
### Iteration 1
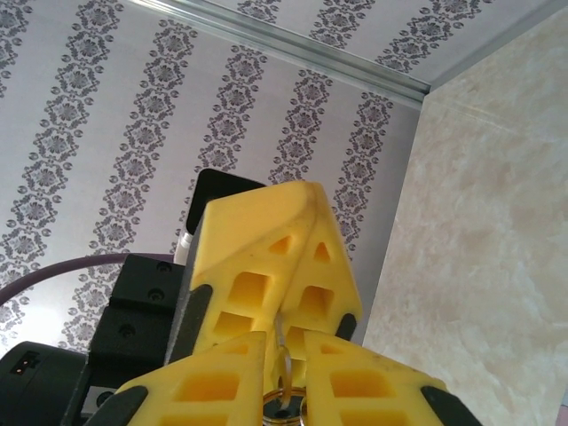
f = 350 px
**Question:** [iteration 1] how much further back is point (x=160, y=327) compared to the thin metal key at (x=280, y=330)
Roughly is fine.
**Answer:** 41 mm.

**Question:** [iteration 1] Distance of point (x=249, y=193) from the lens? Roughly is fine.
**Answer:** 105 mm.


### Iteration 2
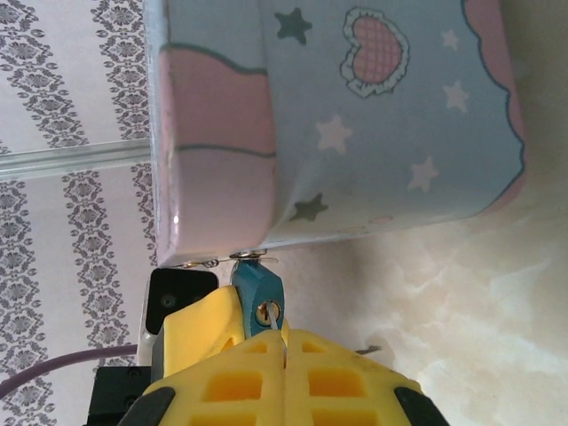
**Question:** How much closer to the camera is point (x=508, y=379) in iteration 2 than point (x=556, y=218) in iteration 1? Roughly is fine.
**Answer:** 210 mm.

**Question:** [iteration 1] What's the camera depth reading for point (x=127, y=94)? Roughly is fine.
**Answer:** 617 mm.

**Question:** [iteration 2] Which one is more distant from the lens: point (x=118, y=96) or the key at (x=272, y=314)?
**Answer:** Point (x=118, y=96).

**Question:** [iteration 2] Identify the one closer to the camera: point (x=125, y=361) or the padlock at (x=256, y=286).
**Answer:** The padlock at (x=256, y=286).

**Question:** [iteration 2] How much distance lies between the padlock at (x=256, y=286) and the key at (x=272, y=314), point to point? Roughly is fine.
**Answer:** 11 mm.

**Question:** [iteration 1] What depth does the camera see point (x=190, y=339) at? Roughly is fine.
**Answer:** 95 mm.

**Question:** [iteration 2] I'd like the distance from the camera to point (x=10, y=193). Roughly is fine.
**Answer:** 671 mm.

